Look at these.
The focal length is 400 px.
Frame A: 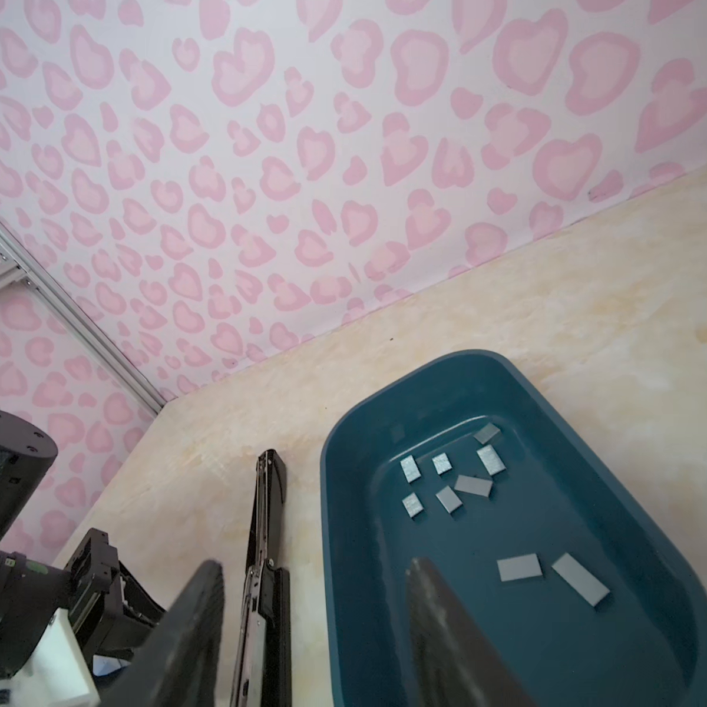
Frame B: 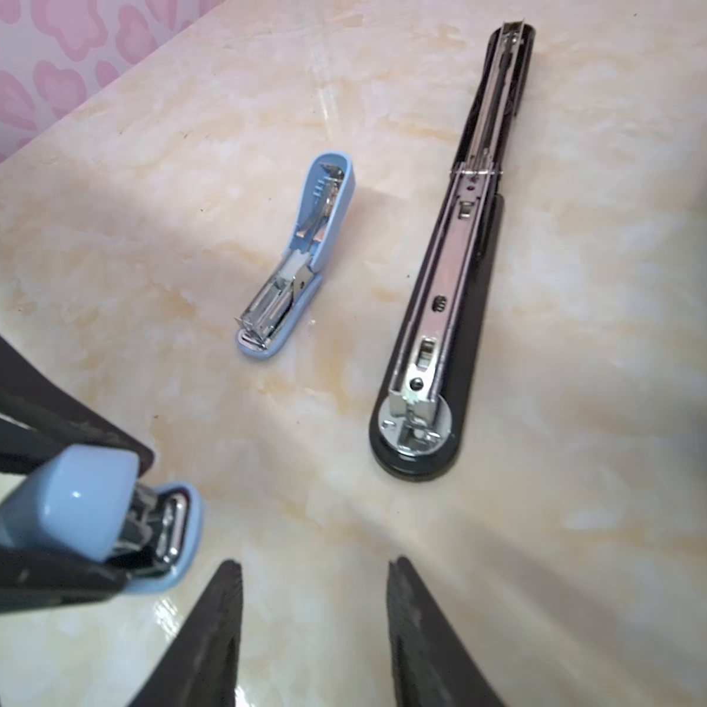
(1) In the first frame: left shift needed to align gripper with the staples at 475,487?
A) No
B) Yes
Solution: A
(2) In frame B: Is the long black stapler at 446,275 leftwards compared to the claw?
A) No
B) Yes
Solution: A
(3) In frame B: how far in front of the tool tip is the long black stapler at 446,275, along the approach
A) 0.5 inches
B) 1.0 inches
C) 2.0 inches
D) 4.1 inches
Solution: D
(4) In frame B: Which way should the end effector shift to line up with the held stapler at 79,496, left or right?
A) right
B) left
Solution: B
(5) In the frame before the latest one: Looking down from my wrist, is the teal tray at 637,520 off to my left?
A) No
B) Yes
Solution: A
